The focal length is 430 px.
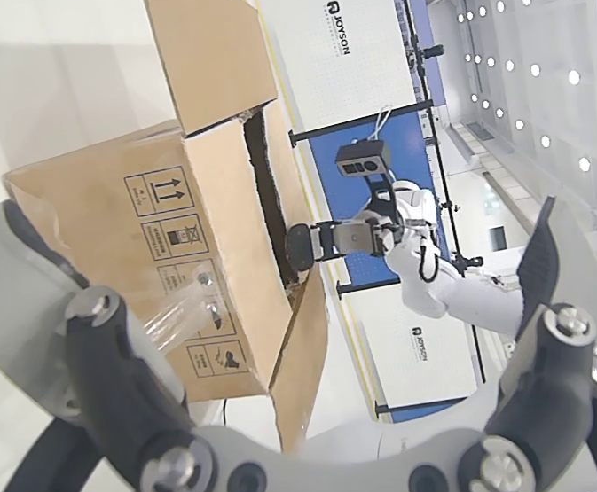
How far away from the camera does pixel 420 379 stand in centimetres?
411.3

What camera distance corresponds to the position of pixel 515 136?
6979mm

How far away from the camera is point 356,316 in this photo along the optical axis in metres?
3.99

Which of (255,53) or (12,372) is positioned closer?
(12,372)

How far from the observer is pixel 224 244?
343 mm

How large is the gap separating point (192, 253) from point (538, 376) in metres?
0.29

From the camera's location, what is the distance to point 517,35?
6407mm

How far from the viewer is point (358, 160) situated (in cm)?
51.7

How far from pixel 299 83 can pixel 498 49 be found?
5325mm

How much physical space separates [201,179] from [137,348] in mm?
243

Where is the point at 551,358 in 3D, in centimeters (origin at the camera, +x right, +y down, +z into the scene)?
(4.6, 2.1, 7.6)

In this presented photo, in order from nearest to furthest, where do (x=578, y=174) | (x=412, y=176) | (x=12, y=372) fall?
1. (x=12, y=372)
2. (x=412, y=176)
3. (x=578, y=174)

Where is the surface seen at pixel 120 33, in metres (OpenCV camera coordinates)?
(-0.224, -0.263, 0.514)

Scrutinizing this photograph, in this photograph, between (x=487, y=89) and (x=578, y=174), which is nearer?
(x=578, y=174)

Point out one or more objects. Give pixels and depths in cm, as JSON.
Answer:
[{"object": "box", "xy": [153, 235], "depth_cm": 33.2}]

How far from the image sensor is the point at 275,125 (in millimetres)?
527

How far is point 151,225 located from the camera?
32.9 cm

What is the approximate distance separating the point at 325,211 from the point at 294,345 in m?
3.20
